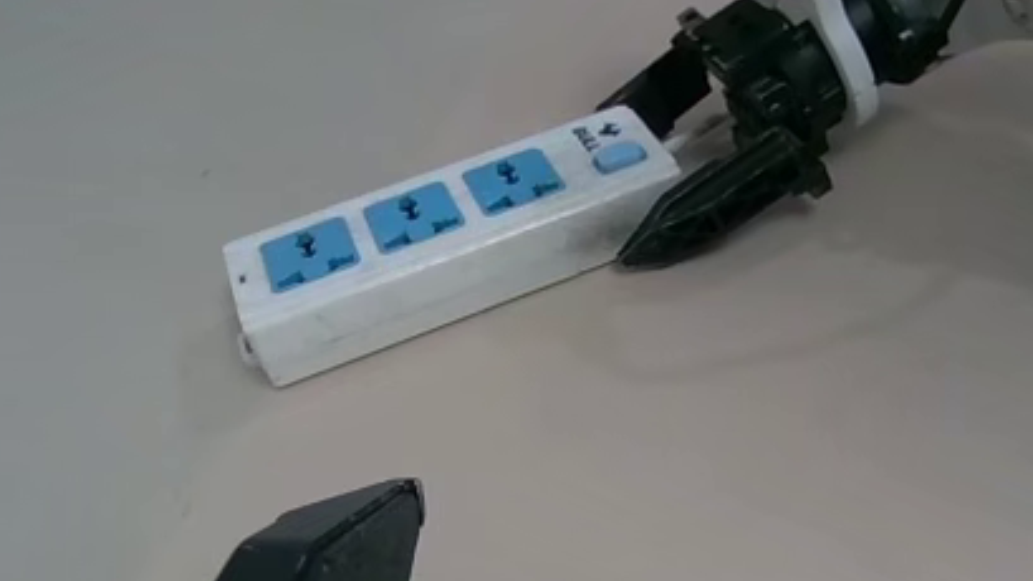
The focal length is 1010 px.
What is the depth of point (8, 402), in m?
0.386
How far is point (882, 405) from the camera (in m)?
0.333
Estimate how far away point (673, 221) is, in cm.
37.9
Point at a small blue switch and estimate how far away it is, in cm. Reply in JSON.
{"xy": [622, 155], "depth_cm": 39.3}
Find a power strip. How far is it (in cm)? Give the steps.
Location: (352, 279)
Edge pixels: (240, 319), (678, 165)
Apparent size = √((678 - 240)² + (319 - 165)²) = 464 px
Physical size ≈ 17.4 cm
Depth = focal length · physical size / apparent size = 1010 · 17.4 / 464 = 37.9 cm
